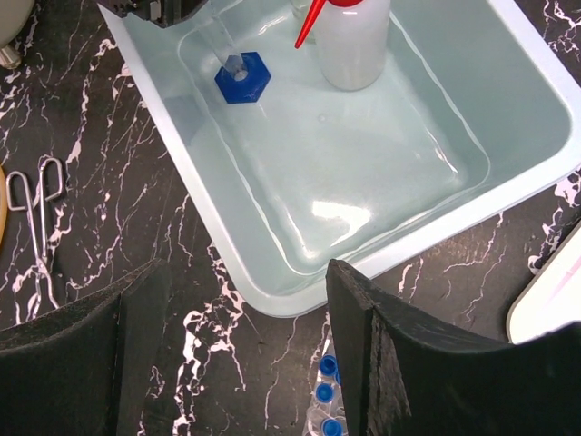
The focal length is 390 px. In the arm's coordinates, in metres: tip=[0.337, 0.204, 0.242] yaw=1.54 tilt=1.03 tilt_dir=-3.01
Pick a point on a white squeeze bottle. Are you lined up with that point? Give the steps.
White squeeze bottle: pixel (351, 20)
Where the gripper would land if lowered vertically: (315, 271)
Error right in the picture: about 0.043 m
Error up in the picture: about 0.172 m
Picture right, in the arm's axes = (cos(yaw), sin(yaw)) = (cos(1.54), sin(1.54)) = (0.031, 1.000)
Picture up, in the arm's axes = (-sin(yaw), cos(yaw)) = (-1.000, 0.031)
Move = error right * picture right + error up * picture up = 0.043 * (0.031, 1.000) + 0.172 * (-1.000, 0.031) = (-0.171, 0.048) m
Target = tip + move = (0.337, 0.204) + (-0.171, 0.048) = (0.166, 0.252) m
Length of the move = sqrt((-0.171)^2 + 0.048^2) = 0.178 m
Lined up (within 0.02 m)? 0.178 >= 0.02, so no
